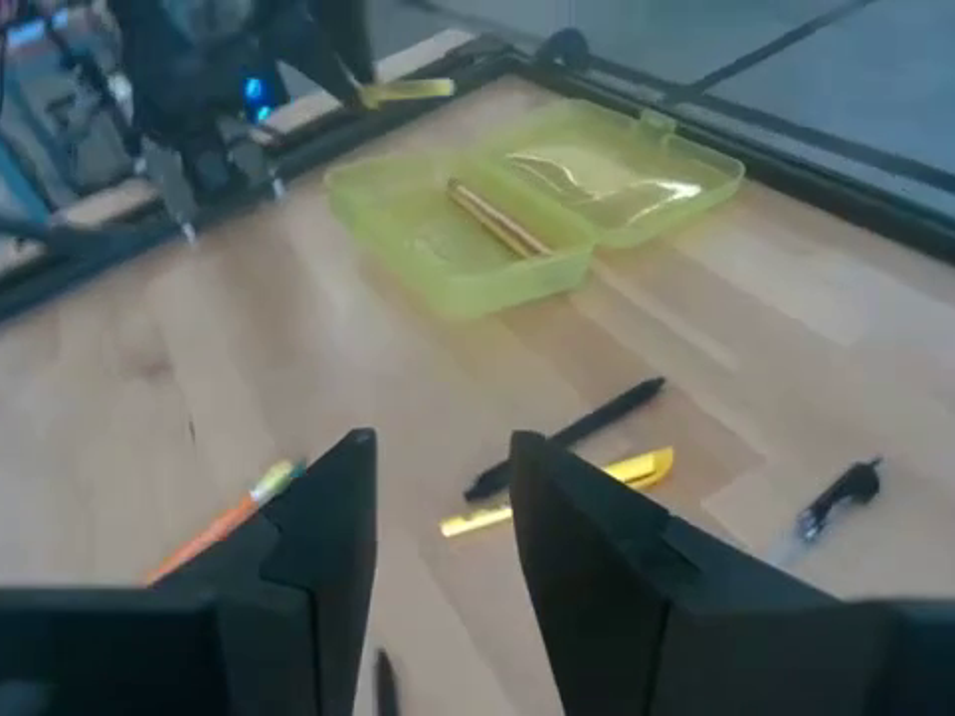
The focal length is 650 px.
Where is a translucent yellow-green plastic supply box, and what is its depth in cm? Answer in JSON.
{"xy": [577, 150], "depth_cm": 61.0}
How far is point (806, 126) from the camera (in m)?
2.03
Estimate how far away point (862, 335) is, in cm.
39.4
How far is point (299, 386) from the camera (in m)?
0.49
